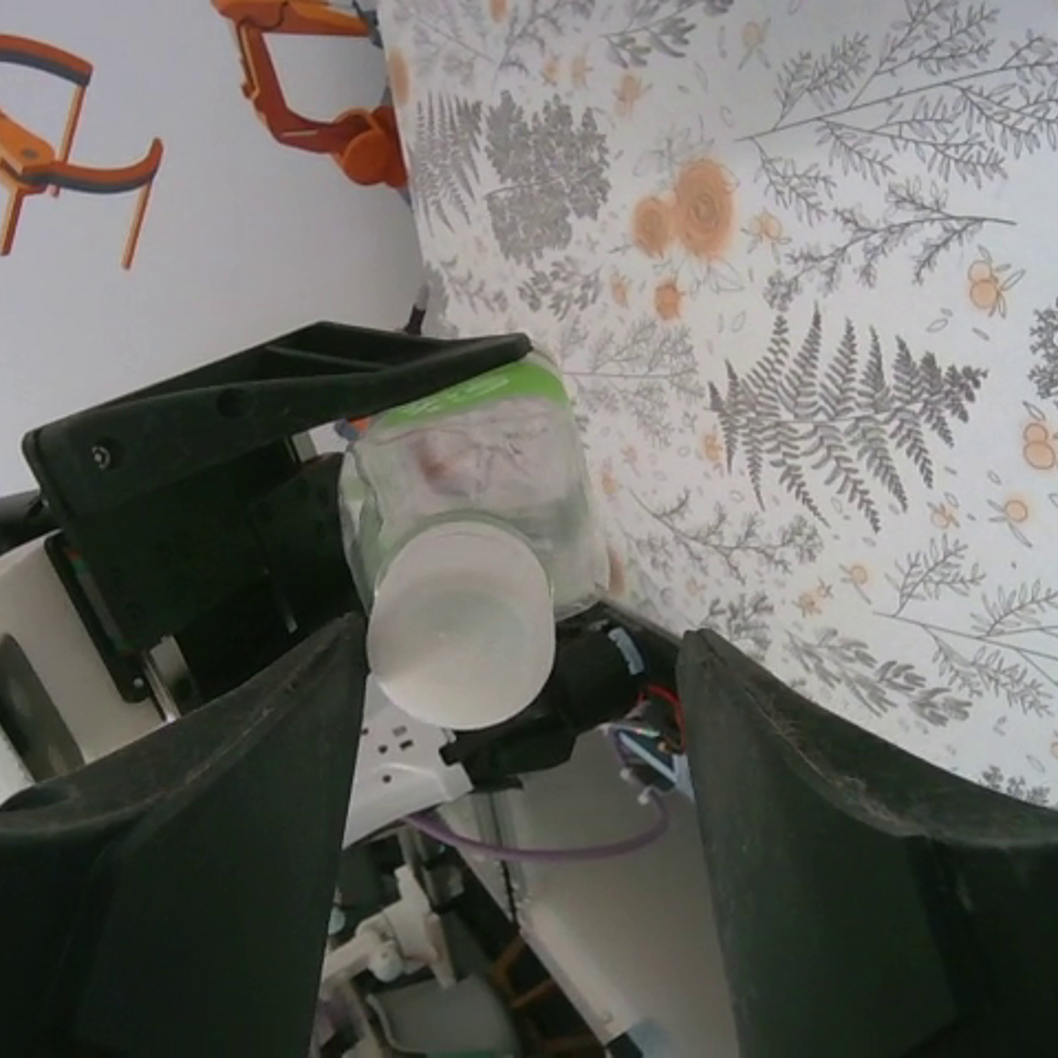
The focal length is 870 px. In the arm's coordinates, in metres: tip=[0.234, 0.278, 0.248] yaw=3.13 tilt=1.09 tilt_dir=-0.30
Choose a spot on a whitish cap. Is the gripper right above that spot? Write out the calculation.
Whitish cap: pixel (463, 622)
Spot straight below the gripper: (520, 636)
Offset right in the picture: about -0.004 m
Offset up in the picture: about 0.003 m
Picture right, in the arm's axes = (cos(yaw), sin(yaw)) = (cos(3.13), sin(3.13)) = (-1.000, 0.012)
Picture up, in the arm's axes = (-sin(yaw), cos(yaw)) = (-0.012, -1.000)
Move = offset right * picture right + offset up * picture up = -0.004 * (-1.000, 0.012) + 0.003 * (-0.012, -1.000) = (0.004, -0.003) m
Target = tip + move = (0.234, 0.278) + (0.004, -0.003) = (0.238, 0.275) m
Distance to move = sqrt(0.004^2 + (-0.003)^2) = 0.005 m
Lined up (within 0.02 m)? 0.005 < 0.02, so yes
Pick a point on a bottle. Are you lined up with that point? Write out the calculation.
Bottle: pixel (474, 474)
Spot straight below the gripper: (520, 636)
Offset right in the picture: about -0.050 m
Offset up in the picture: about 0.000 m
Picture right, in the arm's axes = (cos(yaw), sin(yaw)) = (cos(3.13), sin(3.13)) = (-1.000, 0.012)
Picture up, in the arm's axes = (-sin(yaw), cos(yaw)) = (-0.012, -1.000)
Move = offset right * picture right + offset up * picture up = -0.050 * (-1.000, 0.012) + 0.000 * (-0.012, -1.000) = (0.050, -0.001) m
Target = tip + move = (0.234, 0.278) + (0.050, -0.001) = (0.284, 0.277) m
Distance to move = sqrt(0.050^2 + (-0.001)^2) = 0.050 m
Lined up (within 0.02 m)? 0.050 >= 0.02, so no
